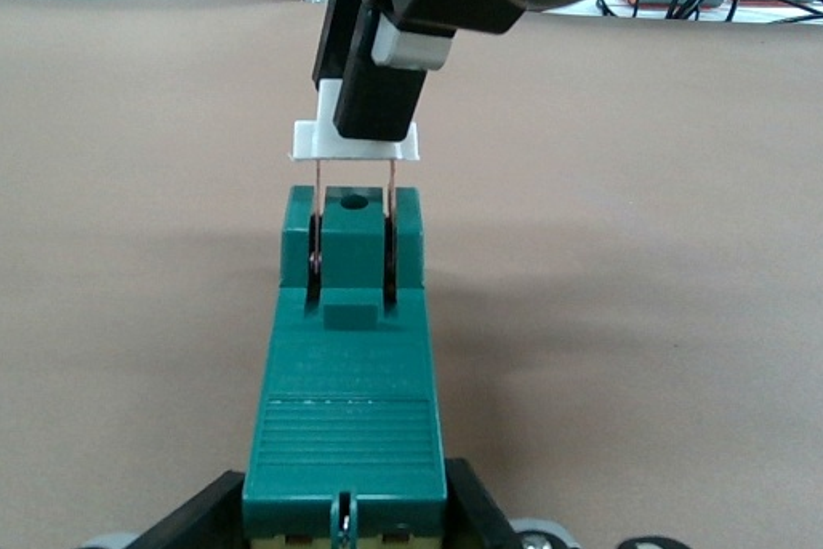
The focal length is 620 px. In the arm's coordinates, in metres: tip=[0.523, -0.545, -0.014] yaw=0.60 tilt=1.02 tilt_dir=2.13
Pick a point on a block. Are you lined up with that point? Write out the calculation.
Block: at (345, 391)
Spot straight below the gripper: (347, 488)
Error right in the picture ≈ -0.001 m
Error up in the picture ≈ 0.004 m
Picture right, in the arm's axes = (cos(yaw), sin(yaw)) = (cos(0.60), sin(0.60)) = (0.825, 0.565)
Picture up, in the arm's axes = (-sin(yaw), cos(yaw)) = (-0.565, 0.825)
Move = error right × picture right + error up × picture up = -0.001 × (0.825, 0.565) + 0.004 × (-0.565, 0.825) = (-0.003, 0.003) m
Target = tip + move = (0.523, -0.545) + (-0.003, 0.003) = (0.520, -0.542) m
Length of the move = √((-0.003)² + 0.003²) = 0.004 m
Lined up (within 0.02 m)? 0.004 < 0.02, so yes
